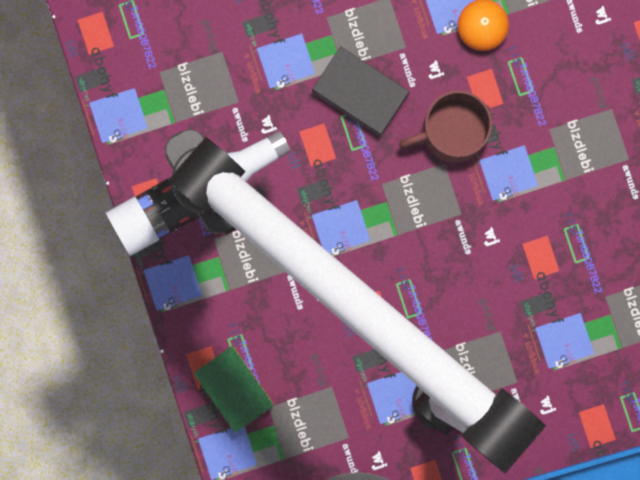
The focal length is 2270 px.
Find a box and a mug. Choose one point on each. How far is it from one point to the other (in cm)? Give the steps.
Box: pixel (360, 91), depth: about 294.4 cm
Mug: pixel (454, 127), depth: about 297.4 cm
Gap in the image plane: about 13.2 cm
Depth gap = 297.4 - 294.4 = 3.0 cm
Distance = sqrt(gap in the image plane^2 + depth gap^2) = sqrt(13.2^2 + 3.0^2) = 13.5 cm
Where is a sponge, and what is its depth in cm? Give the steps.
Location: (233, 389)
Opposite edges: (212, 359), (254, 418)
Apparent size = sqrt((254 - 212)^2 + (418 - 359)^2) = 72 px
Real size: about 9.4 cm
Depth = focal length * real size / apparent size = 2270 * 9.4 / 72 = 296.4 cm
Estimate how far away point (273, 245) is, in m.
2.379
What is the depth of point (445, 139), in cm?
297.3
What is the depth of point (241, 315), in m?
2.963
